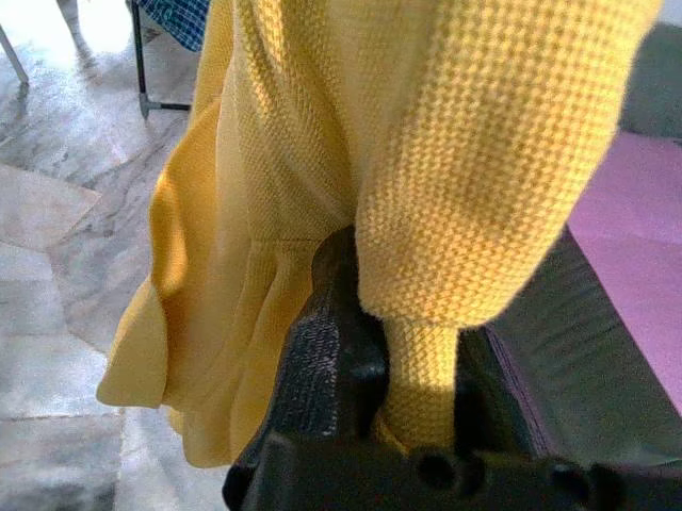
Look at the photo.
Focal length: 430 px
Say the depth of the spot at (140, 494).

63 cm.

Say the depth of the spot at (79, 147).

102 cm.

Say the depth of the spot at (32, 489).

61 cm.

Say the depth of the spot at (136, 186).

97 cm.

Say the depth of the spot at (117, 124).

110 cm.

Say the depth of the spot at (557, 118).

5 cm.

